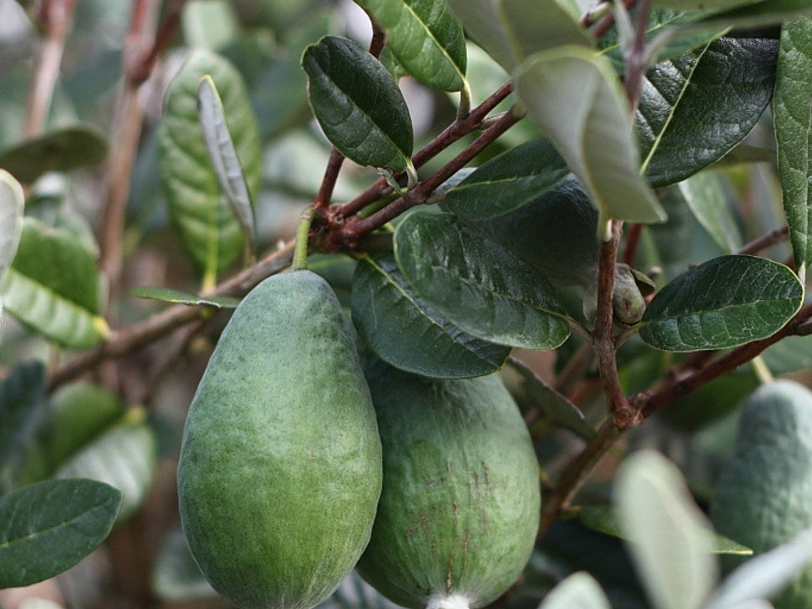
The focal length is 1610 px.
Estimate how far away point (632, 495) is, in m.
0.22
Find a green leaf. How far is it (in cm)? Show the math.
Pixel: (802, 129)
Endpoints: (802, 263), (805, 17)
Size in the image = sqrt((805 - 802)^2 + (263 - 17)^2) = 246 px
True size ≈ 4.6 cm
Distance = focal length * true size / size in the image = 1610 * 4.6 / 246 = 30.1 cm
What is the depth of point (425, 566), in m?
0.30
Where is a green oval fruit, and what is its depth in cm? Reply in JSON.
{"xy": [280, 464], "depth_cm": 27.9}
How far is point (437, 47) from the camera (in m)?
0.30
